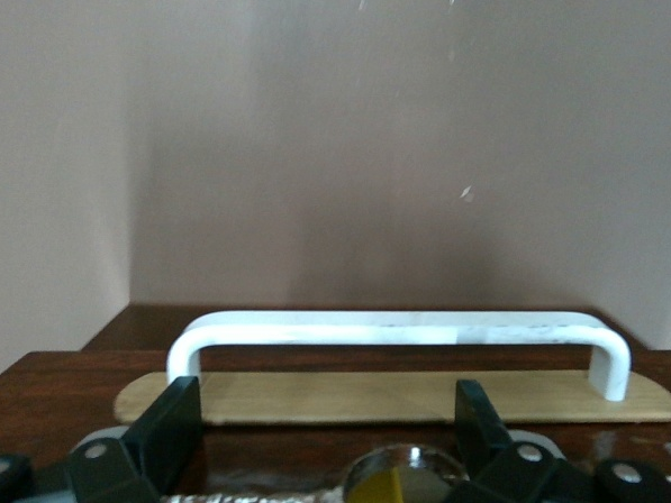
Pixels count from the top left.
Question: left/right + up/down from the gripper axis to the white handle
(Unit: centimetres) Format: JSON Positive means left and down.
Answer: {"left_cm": -1.0, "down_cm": -3.2}

